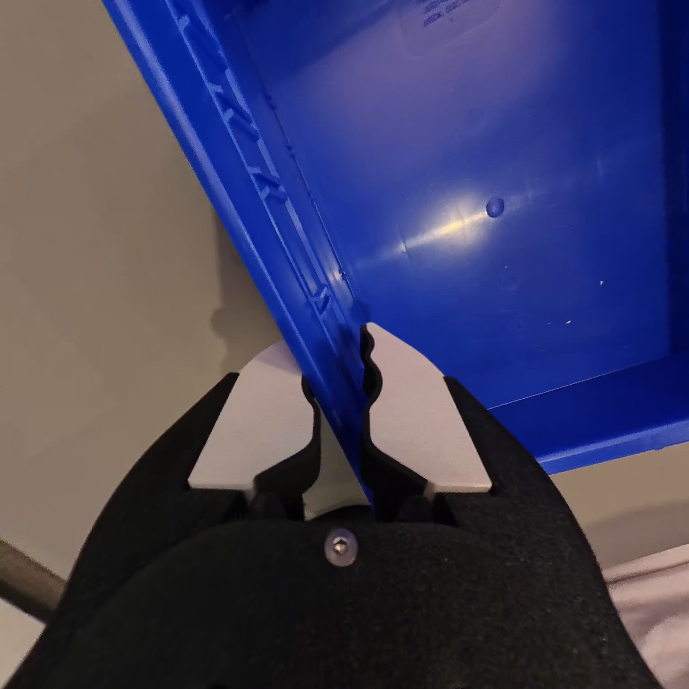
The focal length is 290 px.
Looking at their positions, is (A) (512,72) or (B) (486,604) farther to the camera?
(A) (512,72)

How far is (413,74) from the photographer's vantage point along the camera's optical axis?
13.9 cm

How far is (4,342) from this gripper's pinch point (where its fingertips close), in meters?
0.257

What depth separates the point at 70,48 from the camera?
0.146m

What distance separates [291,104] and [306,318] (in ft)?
0.389

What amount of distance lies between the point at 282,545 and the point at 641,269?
230mm

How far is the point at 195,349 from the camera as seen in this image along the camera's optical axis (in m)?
0.206

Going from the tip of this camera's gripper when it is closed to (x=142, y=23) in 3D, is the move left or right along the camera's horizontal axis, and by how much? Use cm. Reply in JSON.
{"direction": "left", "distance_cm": 4.6}

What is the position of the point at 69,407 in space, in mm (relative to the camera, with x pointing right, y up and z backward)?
(-219, -50, -230)

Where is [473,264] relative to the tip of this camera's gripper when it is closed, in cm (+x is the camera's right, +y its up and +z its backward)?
(7.7, 3.9, -2.5)

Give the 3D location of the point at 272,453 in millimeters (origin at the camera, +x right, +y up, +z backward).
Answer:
(-17, -26, -69)

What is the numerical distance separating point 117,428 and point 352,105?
282 millimetres

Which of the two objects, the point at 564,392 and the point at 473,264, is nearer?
the point at 473,264

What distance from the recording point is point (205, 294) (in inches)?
7.50

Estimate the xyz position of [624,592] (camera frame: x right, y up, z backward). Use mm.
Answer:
(255, -226, -263)

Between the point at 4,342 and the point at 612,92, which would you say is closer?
the point at 612,92

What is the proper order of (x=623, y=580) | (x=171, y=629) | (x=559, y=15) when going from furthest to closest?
(x=623, y=580) > (x=559, y=15) > (x=171, y=629)

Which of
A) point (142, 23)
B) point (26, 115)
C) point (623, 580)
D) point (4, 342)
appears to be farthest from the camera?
point (623, 580)

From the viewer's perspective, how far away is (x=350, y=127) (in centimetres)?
14.7

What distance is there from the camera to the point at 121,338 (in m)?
0.205

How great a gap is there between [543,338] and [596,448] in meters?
0.069

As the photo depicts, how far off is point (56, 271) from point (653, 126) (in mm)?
349

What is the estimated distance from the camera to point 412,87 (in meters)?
0.140

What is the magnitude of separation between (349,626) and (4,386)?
32.4 cm

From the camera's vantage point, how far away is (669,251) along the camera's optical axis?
0.532 feet

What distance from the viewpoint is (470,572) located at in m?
0.047

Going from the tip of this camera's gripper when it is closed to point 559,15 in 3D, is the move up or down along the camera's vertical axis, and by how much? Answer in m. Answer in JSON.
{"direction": "up", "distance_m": 0.139}
